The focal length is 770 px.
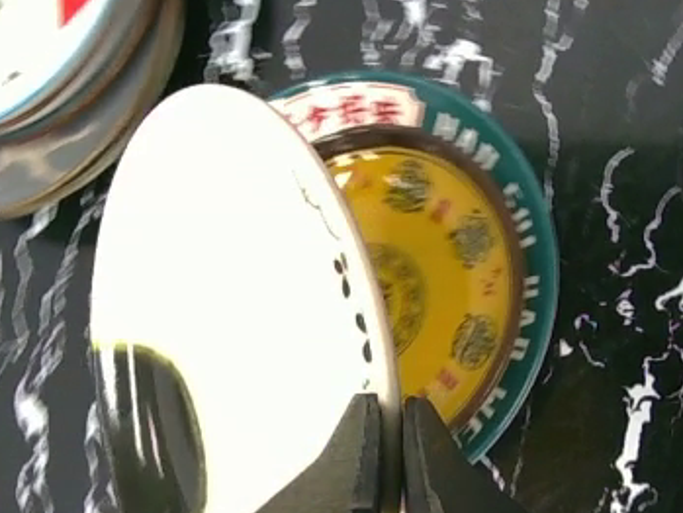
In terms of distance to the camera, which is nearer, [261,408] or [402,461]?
[402,461]

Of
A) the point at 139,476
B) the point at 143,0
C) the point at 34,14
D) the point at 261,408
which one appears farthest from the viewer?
the point at 34,14

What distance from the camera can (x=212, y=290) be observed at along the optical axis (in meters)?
0.20

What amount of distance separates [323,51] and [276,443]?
0.26 m

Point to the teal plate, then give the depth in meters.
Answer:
(453, 288), 0.313 meters

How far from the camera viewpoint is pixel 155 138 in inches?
7.95

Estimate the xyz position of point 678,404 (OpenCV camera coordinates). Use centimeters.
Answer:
(13.0, 5.7, 28.3)

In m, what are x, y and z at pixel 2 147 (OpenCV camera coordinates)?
(-0.189, -0.060, 0.448)

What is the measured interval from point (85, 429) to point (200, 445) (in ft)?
0.71

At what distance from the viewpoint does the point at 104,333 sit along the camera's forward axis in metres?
0.23

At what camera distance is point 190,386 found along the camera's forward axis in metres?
0.22

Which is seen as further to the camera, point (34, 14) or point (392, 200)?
point (34, 14)

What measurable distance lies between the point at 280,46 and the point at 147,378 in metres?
0.23

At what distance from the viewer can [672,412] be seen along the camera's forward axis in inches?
11.16

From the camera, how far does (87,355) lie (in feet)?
1.38

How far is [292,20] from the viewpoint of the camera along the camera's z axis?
16.22 inches

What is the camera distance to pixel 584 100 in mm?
331

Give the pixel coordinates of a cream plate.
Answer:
(227, 367)

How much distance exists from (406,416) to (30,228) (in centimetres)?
38.4
